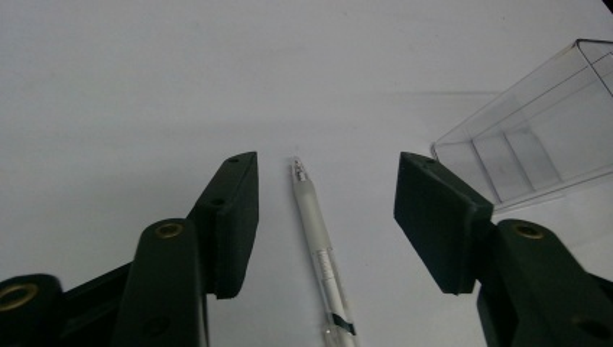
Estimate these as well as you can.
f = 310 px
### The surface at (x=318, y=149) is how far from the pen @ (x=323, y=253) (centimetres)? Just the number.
6.6

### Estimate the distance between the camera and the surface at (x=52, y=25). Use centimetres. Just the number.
17.3

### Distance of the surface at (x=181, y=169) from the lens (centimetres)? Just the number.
16.4

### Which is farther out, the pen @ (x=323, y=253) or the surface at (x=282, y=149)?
surface at (x=282, y=149)

